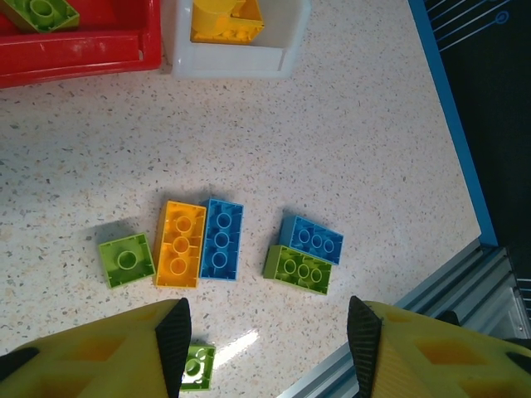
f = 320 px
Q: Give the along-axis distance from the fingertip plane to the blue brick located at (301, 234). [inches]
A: 7.8 in.
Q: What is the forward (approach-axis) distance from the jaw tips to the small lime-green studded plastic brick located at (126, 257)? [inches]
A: 4.5 in.
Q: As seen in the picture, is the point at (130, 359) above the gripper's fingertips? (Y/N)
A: N.
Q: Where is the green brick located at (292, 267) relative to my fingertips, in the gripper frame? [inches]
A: Right: 0.8 in; down: 4.7 in; forward: 6.7 in.
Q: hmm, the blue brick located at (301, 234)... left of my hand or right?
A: Right.
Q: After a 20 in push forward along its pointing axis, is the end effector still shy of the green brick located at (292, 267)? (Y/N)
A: N.
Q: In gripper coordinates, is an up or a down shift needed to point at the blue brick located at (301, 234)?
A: Down.
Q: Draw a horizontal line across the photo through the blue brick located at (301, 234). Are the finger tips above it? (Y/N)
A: N.
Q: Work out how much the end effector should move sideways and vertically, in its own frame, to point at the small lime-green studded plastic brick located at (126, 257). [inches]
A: Left: 4.0 in; down: 2.6 in.
